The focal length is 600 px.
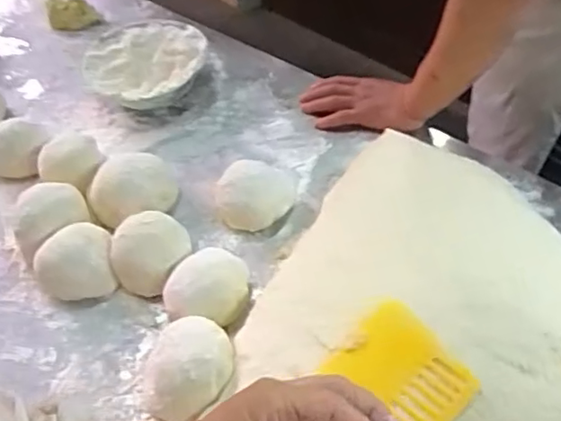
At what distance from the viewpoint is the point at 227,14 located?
2.708m

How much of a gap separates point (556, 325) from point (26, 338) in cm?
56.5

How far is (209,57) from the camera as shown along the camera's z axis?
0.977 m

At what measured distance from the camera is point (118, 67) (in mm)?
898

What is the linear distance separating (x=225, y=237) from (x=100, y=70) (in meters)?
0.350

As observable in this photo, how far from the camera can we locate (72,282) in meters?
0.687

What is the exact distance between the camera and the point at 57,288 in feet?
2.254

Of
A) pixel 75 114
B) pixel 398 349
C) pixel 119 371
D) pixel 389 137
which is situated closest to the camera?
pixel 398 349

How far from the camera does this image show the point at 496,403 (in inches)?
21.22

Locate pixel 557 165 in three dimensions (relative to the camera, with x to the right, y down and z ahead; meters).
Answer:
(0.469, -0.077, 1.013)

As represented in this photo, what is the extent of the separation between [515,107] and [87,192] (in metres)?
0.660

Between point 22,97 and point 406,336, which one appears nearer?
point 406,336

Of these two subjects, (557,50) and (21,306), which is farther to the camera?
(557,50)

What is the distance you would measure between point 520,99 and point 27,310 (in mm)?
758

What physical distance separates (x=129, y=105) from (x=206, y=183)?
193 millimetres

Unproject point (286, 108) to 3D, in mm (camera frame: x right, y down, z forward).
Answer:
(9, -154, 903)

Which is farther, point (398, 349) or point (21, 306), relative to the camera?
point (21, 306)

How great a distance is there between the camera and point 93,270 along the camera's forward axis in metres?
0.691

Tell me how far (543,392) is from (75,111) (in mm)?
735

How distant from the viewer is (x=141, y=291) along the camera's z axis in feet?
2.288

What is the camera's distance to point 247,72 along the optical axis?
0.955 metres

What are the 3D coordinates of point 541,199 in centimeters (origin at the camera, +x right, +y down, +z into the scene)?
(33.5, -1.4, 77.0)

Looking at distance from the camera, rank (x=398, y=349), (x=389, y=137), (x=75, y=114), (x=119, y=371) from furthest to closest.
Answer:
(x=75, y=114)
(x=389, y=137)
(x=119, y=371)
(x=398, y=349)
